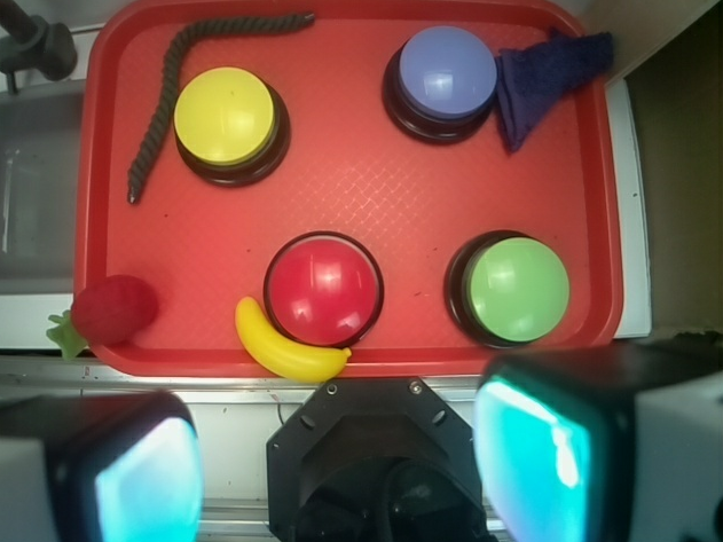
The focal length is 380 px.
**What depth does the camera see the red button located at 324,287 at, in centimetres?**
24.0

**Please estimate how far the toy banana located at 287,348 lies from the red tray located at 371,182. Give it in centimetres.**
13.8

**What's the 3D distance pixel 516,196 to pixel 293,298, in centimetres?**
19.1

